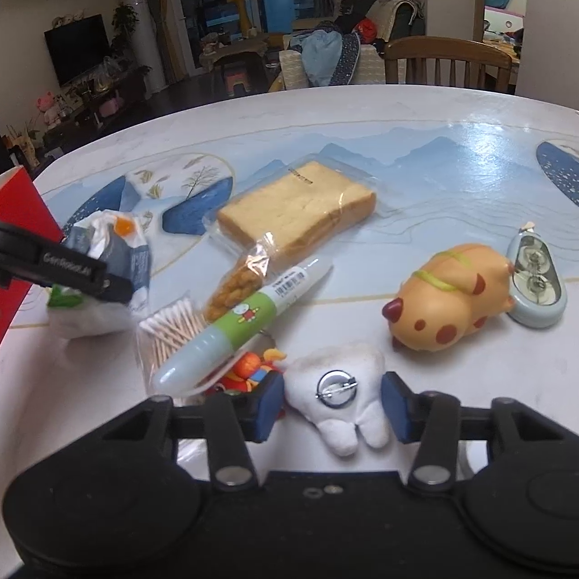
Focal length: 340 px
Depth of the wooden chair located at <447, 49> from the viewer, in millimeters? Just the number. 812
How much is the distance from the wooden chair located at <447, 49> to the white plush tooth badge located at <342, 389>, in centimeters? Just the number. 113.2
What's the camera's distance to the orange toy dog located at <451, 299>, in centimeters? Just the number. 16.4
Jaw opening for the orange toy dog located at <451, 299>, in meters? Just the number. 0.048
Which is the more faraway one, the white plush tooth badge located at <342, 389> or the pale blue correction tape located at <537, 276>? pale blue correction tape
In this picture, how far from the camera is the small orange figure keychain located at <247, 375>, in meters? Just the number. 0.168
